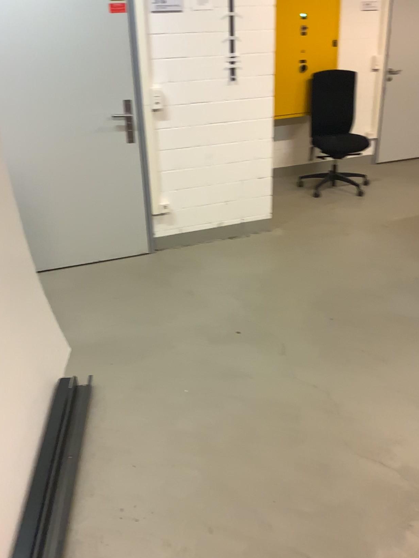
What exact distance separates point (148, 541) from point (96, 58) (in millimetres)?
2835

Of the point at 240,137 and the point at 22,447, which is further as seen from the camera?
the point at 240,137

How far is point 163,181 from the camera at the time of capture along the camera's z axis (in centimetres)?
392

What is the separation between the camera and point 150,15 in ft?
11.3

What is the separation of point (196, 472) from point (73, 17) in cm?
274

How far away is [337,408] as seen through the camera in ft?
7.73

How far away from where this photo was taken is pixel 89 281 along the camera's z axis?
3644 mm

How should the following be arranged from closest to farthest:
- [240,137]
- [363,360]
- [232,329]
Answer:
1. [363,360]
2. [232,329]
3. [240,137]

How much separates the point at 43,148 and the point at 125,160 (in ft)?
1.79

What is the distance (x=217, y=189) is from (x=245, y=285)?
0.97 m

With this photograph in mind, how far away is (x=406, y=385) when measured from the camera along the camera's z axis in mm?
2479

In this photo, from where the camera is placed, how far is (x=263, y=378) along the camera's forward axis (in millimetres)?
2588

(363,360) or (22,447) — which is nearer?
(22,447)

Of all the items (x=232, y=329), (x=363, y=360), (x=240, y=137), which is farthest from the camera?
(x=240, y=137)

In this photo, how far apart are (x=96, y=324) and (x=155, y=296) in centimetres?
46

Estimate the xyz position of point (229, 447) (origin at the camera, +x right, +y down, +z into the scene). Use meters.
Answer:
(0.08, 0.67, 2.17)

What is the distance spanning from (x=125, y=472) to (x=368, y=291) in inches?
77.0

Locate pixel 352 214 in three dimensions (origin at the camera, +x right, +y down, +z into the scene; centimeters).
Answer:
(125, -56, 473)

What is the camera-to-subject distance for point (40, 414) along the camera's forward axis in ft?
7.40

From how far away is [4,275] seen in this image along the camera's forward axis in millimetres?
2257

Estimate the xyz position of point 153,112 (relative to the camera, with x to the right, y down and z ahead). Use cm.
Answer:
(-38, -114, 368)

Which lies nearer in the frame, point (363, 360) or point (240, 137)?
point (363, 360)

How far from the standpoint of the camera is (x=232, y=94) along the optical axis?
12.6ft
